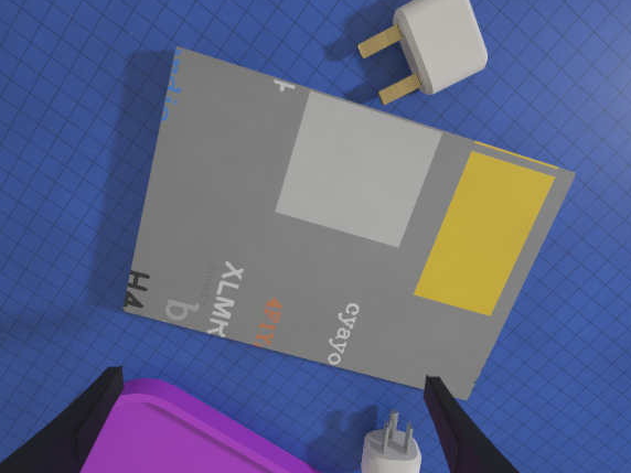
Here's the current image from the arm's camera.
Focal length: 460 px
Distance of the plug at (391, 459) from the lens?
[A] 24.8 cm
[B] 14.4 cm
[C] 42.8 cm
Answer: [A]
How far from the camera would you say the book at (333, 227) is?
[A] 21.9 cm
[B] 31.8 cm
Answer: [A]
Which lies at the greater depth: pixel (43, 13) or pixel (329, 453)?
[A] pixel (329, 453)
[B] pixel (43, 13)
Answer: [A]
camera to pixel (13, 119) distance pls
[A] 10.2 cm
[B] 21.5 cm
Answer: [B]
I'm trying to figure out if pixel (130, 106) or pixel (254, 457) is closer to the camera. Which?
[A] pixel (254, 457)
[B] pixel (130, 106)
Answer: [B]
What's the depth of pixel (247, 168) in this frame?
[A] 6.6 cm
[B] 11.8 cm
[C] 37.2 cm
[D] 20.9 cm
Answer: [D]
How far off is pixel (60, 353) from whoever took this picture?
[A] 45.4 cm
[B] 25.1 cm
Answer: [B]
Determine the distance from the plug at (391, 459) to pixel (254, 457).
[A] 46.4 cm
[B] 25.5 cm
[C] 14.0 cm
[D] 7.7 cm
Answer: [D]
